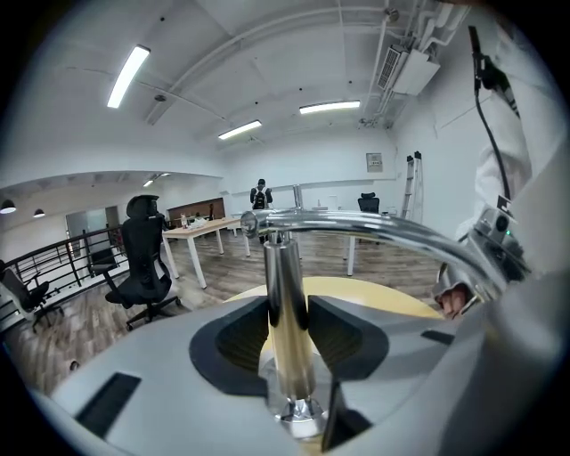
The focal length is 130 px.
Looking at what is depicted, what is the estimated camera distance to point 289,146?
3.89 meters

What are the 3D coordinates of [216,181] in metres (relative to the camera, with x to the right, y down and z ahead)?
(-2.855, -1.937, 4.903)

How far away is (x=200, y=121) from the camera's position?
2.70m

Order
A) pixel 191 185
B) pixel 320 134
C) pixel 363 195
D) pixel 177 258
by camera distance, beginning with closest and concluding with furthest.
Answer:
pixel 177 258 < pixel 363 195 < pixel 320 134 < pixel 191 185

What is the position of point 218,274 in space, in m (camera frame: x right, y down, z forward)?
(-1.080, 0.720, 1.916)

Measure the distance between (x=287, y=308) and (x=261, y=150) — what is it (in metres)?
5.03

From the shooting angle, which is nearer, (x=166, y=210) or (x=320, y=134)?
(x=320, y=134)

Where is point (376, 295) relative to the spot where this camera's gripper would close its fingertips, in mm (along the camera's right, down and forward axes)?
(238, 131, 201)

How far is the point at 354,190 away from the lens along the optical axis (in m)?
3.65

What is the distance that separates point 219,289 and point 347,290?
67.12 inches

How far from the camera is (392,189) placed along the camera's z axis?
3222 mm

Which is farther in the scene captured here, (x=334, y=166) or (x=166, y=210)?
(x=166, y=210)

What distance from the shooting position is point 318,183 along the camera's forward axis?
13.008 ft

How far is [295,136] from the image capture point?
3.75 metres

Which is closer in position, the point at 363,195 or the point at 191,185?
the point at 363,195

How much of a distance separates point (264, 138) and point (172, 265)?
4392 millimetres

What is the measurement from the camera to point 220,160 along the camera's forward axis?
4.42m

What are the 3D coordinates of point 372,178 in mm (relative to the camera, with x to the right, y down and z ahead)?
(2459, -1459, 3368)

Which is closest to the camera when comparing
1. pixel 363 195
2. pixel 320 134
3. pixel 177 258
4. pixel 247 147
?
pixel 177 258

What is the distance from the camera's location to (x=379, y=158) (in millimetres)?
3140

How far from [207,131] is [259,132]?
5.247 ft

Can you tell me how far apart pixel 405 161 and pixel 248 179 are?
4818mm

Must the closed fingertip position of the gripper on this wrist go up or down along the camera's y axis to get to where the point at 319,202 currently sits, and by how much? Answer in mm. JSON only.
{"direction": "up", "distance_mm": 871}

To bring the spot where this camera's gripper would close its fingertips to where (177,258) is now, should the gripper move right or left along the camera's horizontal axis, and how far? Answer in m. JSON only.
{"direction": "left", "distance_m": 2.555}

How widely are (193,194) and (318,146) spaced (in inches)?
215.02

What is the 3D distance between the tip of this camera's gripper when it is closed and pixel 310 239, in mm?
3285

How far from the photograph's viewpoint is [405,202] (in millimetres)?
2547
